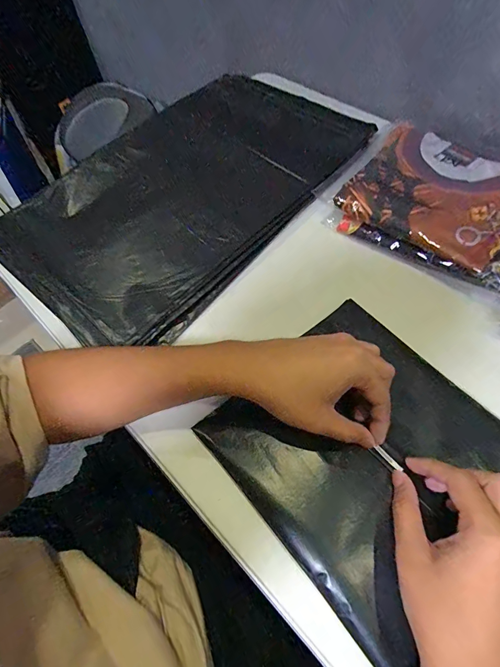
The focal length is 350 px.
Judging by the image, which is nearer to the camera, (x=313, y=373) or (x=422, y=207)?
(x=313, y=373)

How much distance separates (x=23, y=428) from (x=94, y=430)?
0.060 m

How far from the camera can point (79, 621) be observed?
0.982 feet

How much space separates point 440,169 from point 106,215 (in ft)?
1.475

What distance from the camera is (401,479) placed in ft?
0.946

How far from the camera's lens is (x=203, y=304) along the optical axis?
1.375 ft

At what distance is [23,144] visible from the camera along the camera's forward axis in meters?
0.920

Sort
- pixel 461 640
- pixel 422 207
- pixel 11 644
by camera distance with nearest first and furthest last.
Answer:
pixel 461 640
pixel 11 644
pixel 422 207

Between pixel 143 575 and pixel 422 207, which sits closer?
pixel 143 575

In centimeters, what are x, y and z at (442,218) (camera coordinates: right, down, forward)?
(22.5, -13.4, 41.3)

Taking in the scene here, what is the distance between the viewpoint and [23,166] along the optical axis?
1.015 m

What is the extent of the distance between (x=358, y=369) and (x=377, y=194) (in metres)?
0.269

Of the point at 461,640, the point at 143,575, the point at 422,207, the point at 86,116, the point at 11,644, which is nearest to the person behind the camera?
the point at 461,640

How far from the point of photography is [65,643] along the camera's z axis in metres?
0.283

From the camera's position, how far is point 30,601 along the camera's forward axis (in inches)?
10.66

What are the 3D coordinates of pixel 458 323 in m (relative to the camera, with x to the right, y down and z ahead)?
(0.237, -0.012, 0.401)

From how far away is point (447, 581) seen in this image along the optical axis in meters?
0.225

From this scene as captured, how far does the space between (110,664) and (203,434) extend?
0.207m

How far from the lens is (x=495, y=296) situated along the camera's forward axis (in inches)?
15.50

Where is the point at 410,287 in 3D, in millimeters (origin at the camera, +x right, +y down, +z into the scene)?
(192, -55, 421)

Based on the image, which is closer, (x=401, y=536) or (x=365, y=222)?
(x=401, y=536)

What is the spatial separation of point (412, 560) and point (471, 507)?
0.055m

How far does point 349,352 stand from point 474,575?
0.523 feet
